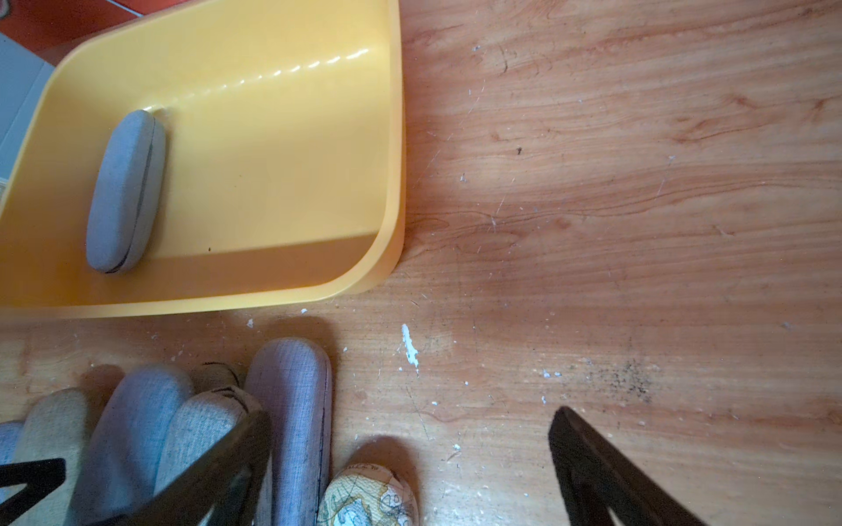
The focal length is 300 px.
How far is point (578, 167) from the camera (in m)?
0.216
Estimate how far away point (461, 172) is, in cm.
23.7
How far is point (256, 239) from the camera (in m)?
0.268
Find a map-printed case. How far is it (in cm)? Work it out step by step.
Location: (369, 498)
Opposite edges: (324, 494), (414, 494)
Size in the image = 414 - 324 = 90 px
Real size ≈ 5.4 cm
Distance from the camera = focal length * real size / size in the image = 300 * 5.4 / 90 = 18.0 cm
